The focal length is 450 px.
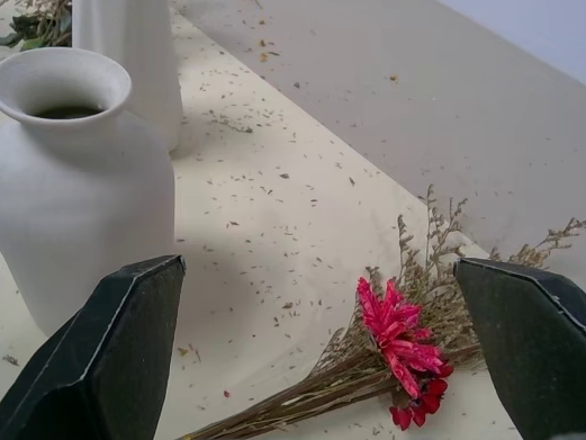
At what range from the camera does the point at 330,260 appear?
1.008 ft

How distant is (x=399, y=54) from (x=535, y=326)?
0.54 m

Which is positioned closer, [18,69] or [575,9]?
[18,69]

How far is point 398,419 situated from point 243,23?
0.45m

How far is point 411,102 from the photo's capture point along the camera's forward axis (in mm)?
479

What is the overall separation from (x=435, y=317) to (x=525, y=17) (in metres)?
0.50

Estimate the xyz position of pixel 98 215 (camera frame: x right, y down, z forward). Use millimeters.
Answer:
(-71, -2, 160)

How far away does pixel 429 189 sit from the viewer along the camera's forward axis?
1.261ft

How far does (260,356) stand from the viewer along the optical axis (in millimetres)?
249

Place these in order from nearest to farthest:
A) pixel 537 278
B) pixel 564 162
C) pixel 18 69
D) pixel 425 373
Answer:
pixel 537 278
pixel 18 69
pixel 425 373
pixel 564 162

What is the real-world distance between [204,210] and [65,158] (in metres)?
0.16

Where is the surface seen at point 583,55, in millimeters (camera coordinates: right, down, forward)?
(362, -205, 555)

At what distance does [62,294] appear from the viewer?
18.4 cm

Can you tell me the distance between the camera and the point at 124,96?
0.516ft

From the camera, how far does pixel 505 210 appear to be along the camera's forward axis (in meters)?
0.39

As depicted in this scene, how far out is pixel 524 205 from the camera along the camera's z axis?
403 millimetres

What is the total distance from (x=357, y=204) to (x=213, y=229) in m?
0.12

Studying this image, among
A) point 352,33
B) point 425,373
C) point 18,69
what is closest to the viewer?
point 18,69

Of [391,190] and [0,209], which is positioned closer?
[0,209]

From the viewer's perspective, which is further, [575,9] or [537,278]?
[575,9]

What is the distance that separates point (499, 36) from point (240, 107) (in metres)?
0.42

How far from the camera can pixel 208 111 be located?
1.260 ft

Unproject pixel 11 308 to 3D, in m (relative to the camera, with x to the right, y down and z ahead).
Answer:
(-0.151, 0.048, 0.232)
